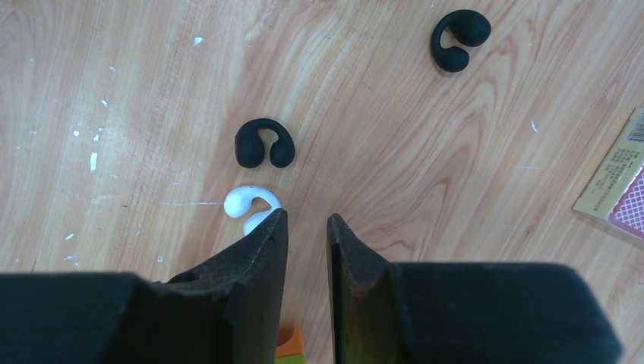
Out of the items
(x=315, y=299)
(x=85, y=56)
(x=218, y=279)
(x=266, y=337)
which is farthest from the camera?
(x=315, y=299)

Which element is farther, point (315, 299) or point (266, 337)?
point (315, 299)

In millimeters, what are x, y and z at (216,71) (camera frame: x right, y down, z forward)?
(-45, -47, 141)

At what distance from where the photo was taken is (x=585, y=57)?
169mm

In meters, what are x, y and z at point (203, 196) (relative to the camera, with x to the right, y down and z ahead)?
(-0.055, 0.008, 0.155)

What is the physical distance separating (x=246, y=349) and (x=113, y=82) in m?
0.12

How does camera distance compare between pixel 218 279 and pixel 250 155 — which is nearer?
pixel 218 279

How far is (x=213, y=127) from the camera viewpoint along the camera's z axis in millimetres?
147

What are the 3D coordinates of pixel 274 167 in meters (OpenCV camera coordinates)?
(-0.021, -0.006, 0.157)

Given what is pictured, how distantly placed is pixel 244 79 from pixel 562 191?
0.622ft

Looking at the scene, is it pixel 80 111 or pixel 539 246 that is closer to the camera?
pixel 80 111

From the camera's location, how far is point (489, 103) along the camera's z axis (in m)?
0.17

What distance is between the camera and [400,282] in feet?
0.11

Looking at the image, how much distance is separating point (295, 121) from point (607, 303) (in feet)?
0.81

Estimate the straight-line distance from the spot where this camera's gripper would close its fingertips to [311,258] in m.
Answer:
0.03

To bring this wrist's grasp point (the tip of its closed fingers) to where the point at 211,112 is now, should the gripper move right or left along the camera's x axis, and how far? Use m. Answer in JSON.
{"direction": "left", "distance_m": 0.042}

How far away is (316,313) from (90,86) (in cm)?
15.6

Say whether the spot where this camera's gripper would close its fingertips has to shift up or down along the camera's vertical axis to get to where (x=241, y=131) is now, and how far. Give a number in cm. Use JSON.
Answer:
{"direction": "up", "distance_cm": 3.9}

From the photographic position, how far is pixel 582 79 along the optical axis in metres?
0.17

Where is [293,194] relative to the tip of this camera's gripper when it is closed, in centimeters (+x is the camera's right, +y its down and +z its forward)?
(-0.7, -1.1, 1.3)

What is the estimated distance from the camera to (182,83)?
0.14 m

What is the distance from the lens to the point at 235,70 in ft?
0.47

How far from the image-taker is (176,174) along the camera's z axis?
0.15 meters

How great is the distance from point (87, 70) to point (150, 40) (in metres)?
0.03

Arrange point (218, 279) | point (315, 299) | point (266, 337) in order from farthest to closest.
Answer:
point (315, 299), point (266, 337), point (218, 279)

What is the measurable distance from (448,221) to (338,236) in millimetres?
97

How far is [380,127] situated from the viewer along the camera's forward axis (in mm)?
161
